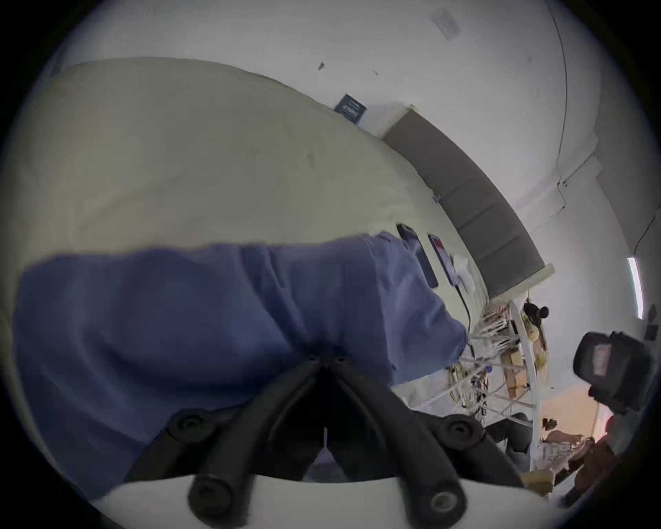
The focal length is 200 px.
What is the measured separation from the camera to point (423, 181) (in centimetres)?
81.8

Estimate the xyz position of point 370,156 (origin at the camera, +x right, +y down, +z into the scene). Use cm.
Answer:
(12.6, -34.8, 55.2)

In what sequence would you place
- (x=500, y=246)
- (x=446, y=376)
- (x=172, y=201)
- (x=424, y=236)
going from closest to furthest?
(x=172, y=201), (x=424, y=236), (x=500, y=246), (x=446, y=376)

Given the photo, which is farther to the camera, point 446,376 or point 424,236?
point 446,376

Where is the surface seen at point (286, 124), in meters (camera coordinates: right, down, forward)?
(-0.091, -0.291, 0.330)

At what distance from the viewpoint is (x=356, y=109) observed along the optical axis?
92.6 centimetres

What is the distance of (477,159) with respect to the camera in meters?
1.394

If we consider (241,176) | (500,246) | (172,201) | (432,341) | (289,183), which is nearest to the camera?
(172,201)

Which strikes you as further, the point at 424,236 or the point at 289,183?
the point at 424,236

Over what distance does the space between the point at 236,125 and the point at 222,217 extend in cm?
19.9

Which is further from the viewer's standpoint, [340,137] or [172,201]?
[340,137]

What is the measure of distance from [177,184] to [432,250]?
0.534 m

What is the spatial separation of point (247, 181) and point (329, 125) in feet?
1.582

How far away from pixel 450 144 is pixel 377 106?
0.525 meters

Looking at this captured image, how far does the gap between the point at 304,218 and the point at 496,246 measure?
31.05 inches

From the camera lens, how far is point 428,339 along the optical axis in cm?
15.8

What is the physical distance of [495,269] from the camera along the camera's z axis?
1.950ft

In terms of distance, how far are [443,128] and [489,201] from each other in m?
1.002

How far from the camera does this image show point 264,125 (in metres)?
0.275

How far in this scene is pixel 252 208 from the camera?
0.571ft

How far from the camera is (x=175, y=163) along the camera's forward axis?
0.442 ft

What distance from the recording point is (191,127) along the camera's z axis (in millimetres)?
167

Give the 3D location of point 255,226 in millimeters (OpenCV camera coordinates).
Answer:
(-68, -35, 167)
